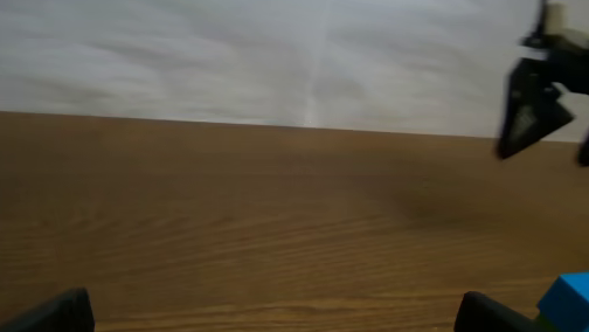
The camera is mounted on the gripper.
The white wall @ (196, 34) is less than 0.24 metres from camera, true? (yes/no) No.
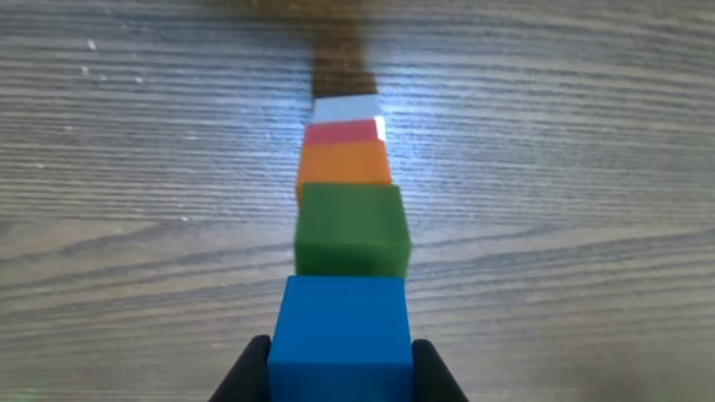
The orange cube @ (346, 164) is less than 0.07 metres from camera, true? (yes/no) No.
